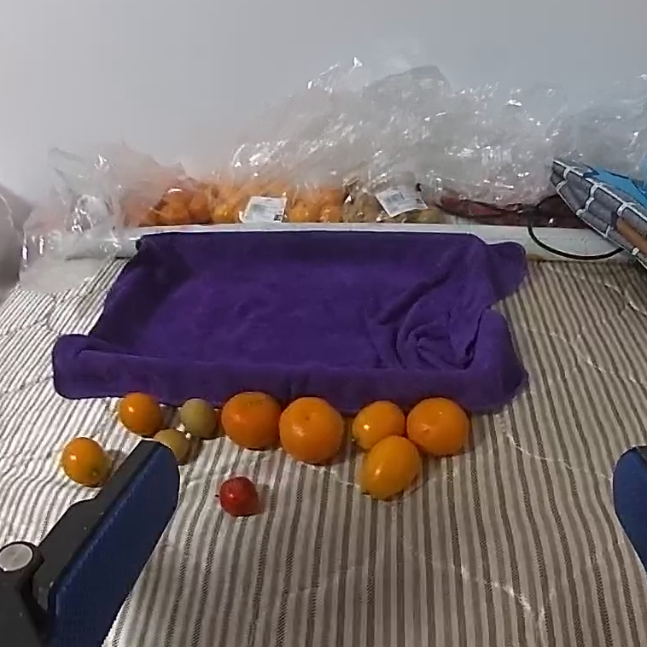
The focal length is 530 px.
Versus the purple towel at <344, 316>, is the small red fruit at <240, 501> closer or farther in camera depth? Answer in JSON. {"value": "closer"}
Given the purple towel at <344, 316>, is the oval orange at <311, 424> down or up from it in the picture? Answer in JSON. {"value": "down"}
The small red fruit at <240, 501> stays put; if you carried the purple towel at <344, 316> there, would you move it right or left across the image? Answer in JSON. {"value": "left"}
